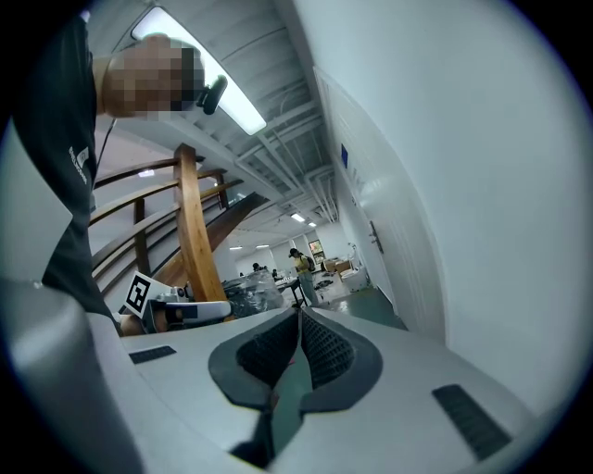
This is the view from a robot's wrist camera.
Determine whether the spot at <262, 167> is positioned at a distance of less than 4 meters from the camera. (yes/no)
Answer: yes
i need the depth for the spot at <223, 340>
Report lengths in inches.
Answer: 2.4 inches
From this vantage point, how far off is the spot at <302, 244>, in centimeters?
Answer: 455.0 centimeters
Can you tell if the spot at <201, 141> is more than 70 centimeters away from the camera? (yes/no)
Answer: yes
